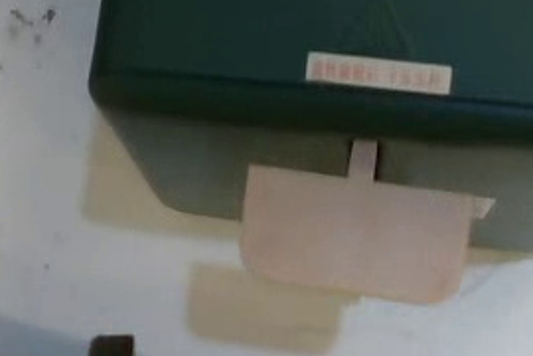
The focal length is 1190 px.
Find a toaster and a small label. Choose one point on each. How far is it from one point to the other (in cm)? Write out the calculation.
Toaster: at (304, 10), depth ≈ 26.0 cm
Small label: at (340, 70), depth ≈ 25.6 cm
Offset in the image plane ≈ 1.5 cm
Depth offset = 26.0 − 25.6 = 0.4 cm
Straight-line distance = √(offset in the image plane² + depth offset²) = √(1.5² + 0.4²) = 1.6 cm
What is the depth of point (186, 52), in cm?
26.2
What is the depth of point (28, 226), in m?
0.42
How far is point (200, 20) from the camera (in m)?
0.26
